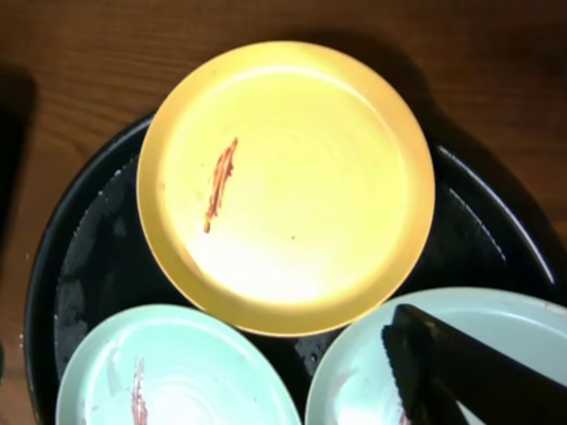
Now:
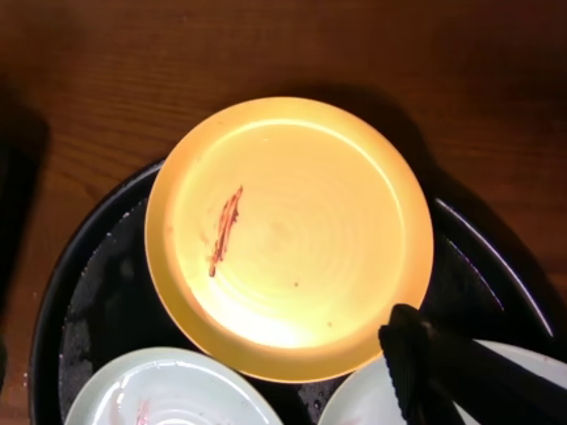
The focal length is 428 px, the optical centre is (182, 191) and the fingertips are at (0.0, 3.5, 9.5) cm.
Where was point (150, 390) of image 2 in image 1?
[145, 347]
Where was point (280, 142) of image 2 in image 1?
[276, 90]
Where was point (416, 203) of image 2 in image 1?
[419, 152]
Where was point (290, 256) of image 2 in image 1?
[287, 209]
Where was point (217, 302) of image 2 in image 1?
[212, 258]
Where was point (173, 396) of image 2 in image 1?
[169, 353]
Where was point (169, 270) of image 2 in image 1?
[163, 228]
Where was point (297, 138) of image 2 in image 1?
[294, 86]
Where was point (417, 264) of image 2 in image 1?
[418, 214]
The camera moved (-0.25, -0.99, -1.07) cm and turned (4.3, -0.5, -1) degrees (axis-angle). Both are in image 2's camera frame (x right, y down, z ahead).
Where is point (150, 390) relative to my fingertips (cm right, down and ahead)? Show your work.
Same point in image 1: (145, 347)
Lens distortion: small
Without the rotation = (145, 347) rotated by (-4.3, 0.5, 1) degrees = (145, 384)
Parallax in y = 384 - 390 = -6 px, too small to triangulate
Estimated depth ≈ 31.8 cm
Right of the camera = (x - centre x) · depth / focal length = (150 - 182) · 31.8 / 428 = -2.4 cm
Down from the camera = (y - centre y) · depth / focal length = (390 - 191) · 31.8 / 428 = 14.8 cm
Offset = (right, down, depth) - fingertips = (-2.4, 14.8, 31.8) - (0.0, 3.5, 9.5) = (-2.4, 11.3, 22.3) cm
Between the fingers? no
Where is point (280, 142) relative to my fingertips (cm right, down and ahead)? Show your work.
Same point in image 1: (276, 90)
Lens distortion: small
Without the rotation = (276, 90) rotated by (-4.3, 0.5, 1) degrees = (280, 125)
Parallax in y = 125 - 142 = -17 px
Pixels from centre = 125 - 191 = -66 px
Depth = (focal length · move down - pixels from centre · move ahead) / parallax = (428 · (-0.99) - (-66) · (-1.07)) / (-17) = (-423.72 - 70.62) / (-17) = -494.34 / (-17) = 29.1 cm
Right of the camera = (x - centre x) · depth / focal length = (280 - 182) · 29.1 / 428 = 6.7 cm
Down from the camera = (y - centre y) · depth / focal length = (142 - 191) · 29.1 / 428 = -3.3 cm
Offset = (right, down, depth) - fingertips = (6.7, -3.3, 29.1) - (0.0, 3.5, 9.5) = (6.7, -6.8, 19.6) cm
Between the fingers? no
